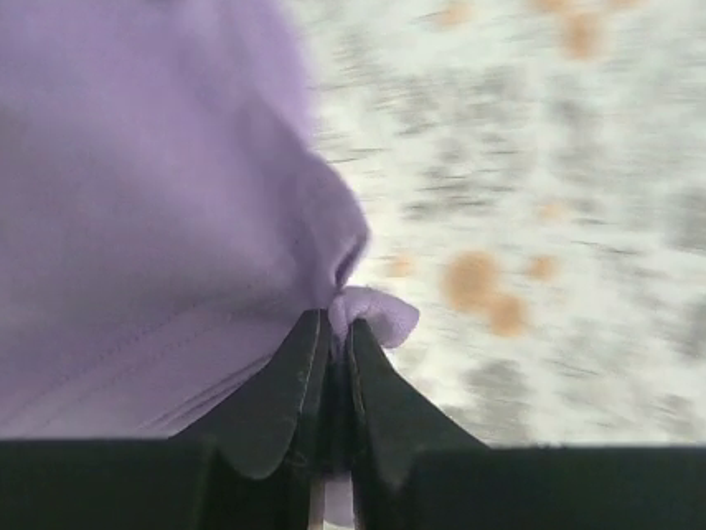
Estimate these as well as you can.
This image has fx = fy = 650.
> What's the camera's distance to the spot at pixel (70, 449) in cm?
roughly 3.5 cm
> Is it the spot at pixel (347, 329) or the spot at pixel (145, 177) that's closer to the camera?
the spot at pixel (347, 329)
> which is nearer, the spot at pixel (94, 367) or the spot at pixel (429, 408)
the spot at pixel (429, 408)
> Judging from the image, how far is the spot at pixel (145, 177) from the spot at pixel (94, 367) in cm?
roughly 6.0 cm
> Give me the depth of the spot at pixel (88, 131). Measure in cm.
roughly 17.8 cm
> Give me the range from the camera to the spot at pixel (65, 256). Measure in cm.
roughly 18.4 cm
